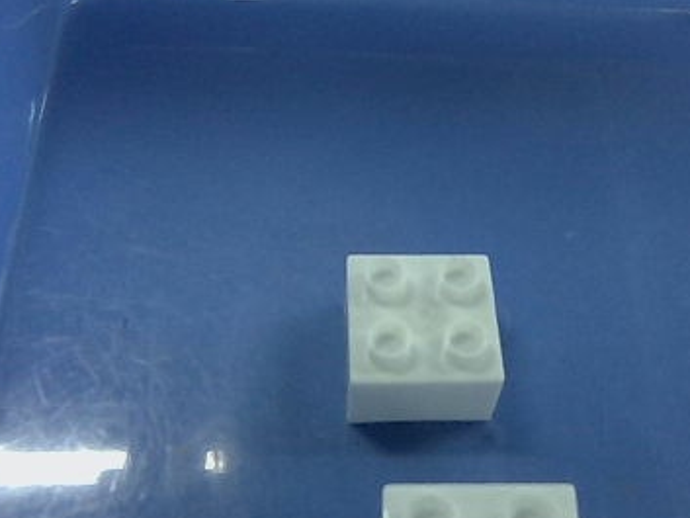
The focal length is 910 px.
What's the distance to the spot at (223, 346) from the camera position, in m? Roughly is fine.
0.21 m
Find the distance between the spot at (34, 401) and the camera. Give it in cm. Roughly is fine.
20 cm
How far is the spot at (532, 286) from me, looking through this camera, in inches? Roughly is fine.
9 in
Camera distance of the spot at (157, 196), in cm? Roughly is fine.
23 cm
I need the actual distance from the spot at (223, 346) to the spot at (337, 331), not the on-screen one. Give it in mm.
26 mm
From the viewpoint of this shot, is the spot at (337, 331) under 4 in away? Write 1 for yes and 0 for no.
0
